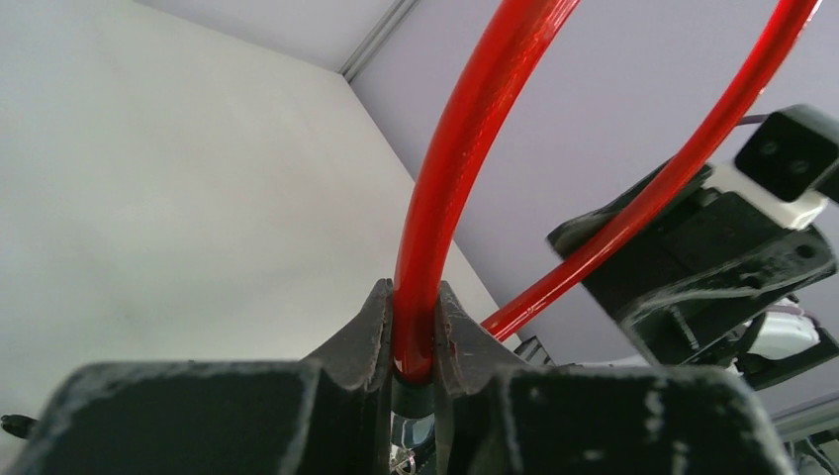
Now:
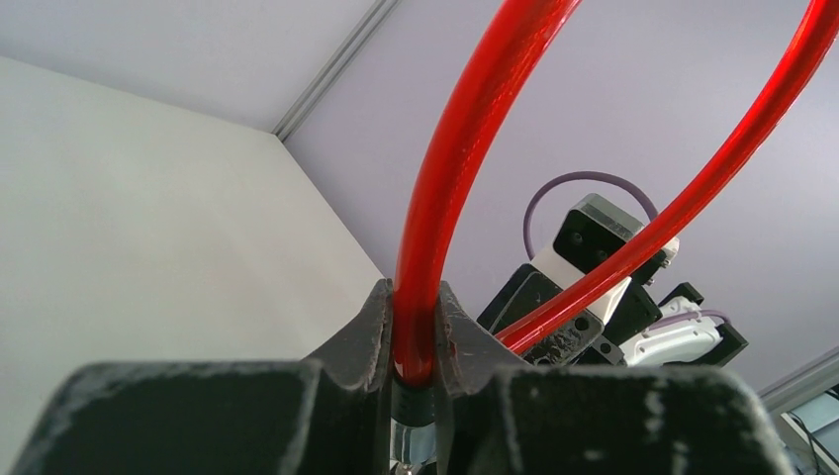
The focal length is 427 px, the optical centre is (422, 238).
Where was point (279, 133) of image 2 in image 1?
[346, 73]
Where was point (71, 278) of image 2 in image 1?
[152, 207]
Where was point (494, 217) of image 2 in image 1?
[566, 172]
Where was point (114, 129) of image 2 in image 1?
[189, 63]
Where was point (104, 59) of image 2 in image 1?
out of view
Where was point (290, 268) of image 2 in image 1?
[353, 212]
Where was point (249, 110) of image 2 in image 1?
[317, 48]
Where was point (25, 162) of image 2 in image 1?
[110, 93]
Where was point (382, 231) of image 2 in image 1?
hidden
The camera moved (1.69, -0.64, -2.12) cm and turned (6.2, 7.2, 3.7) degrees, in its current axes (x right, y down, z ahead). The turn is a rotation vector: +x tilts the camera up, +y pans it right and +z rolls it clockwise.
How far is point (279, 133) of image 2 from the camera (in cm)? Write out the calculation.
Same point in image 1: (346, 73)
Lens distortion: small
With the camera's turn undone = (346, 73) rotated by (-6.2, -7.2, -3.7) degrees = (284, 127)
Disparity in y = 127 - 133 = -6 px, too small to triangulate
Depth by eye ~ 100.4 cm
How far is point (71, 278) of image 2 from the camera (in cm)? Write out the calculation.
Same point in image 1: (152, 207)
Lens distortion: small
With the camera's turn undone = (152, 207) rotated by (-6.2, -7.2, -3.7) degrees = (70, 274)
Disparity in y = 274 - 278 = -4 px, too small to triangulate
Depth by eye ~ 40.1 cm
